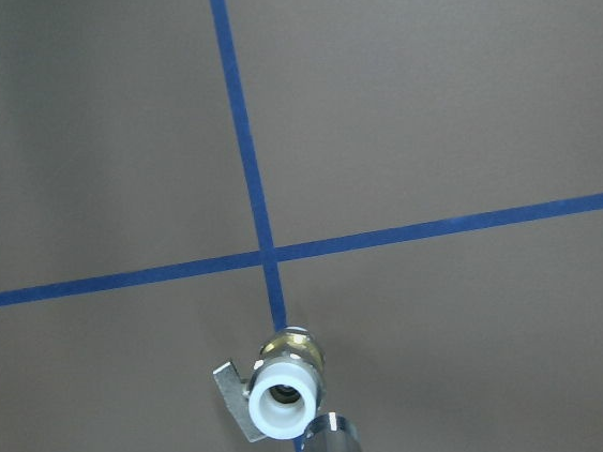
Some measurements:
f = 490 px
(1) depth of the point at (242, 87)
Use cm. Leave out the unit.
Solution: 33
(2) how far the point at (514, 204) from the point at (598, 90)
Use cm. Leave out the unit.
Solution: 9
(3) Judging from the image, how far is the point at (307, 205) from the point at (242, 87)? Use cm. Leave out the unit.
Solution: 9
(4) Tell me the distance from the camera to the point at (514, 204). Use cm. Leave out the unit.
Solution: 33
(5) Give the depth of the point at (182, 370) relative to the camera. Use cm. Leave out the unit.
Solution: 34
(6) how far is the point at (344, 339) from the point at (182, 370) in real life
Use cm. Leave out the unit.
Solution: 12
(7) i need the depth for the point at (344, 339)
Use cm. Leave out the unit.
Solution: 34
